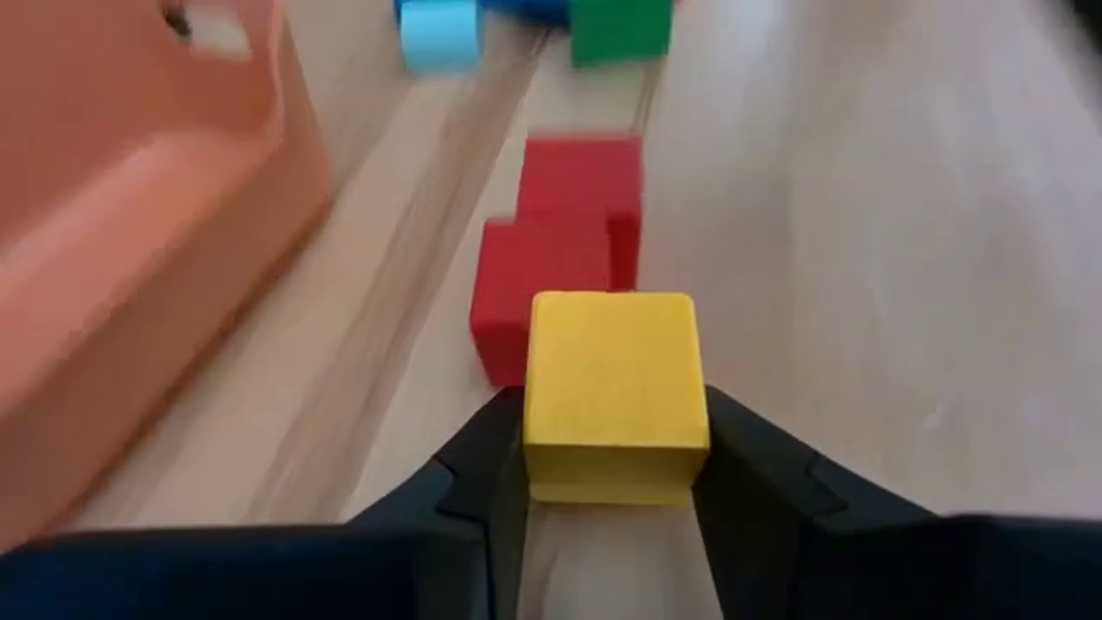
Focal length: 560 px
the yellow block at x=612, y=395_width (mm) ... 29
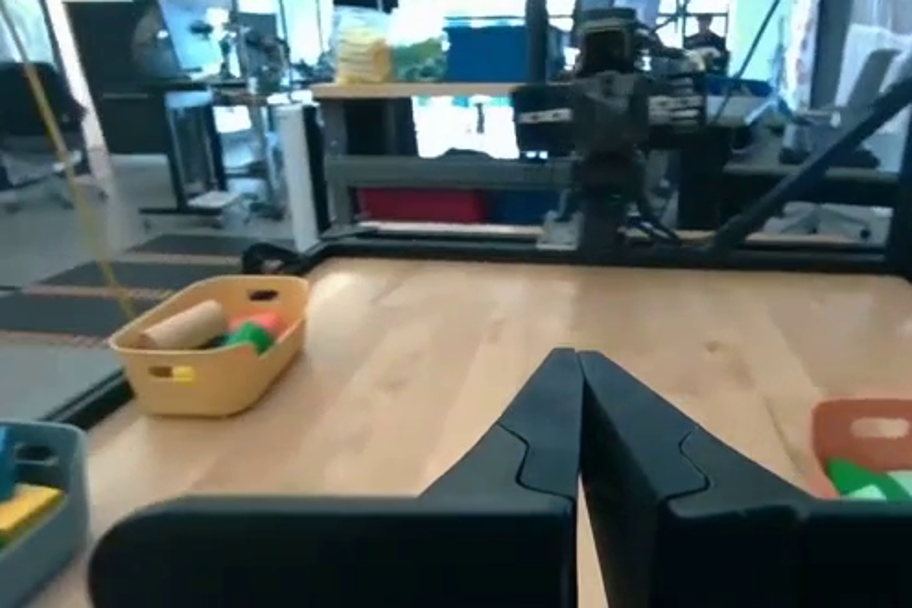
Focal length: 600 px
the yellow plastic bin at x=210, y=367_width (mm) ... 152
